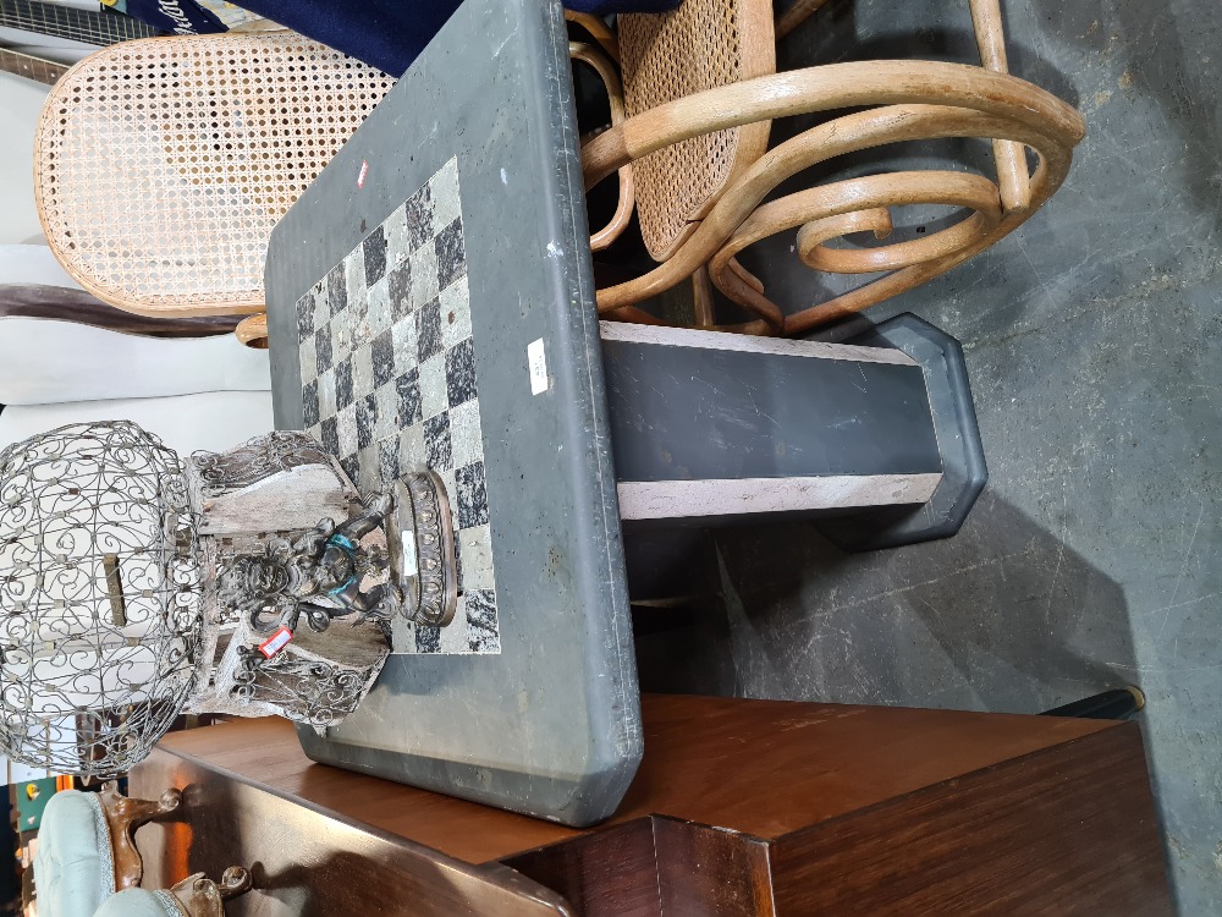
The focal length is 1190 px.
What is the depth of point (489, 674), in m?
1.11
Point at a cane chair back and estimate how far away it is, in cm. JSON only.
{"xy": [188, 162], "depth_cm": 177.6}
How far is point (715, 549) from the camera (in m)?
2.10
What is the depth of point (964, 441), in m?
1.58
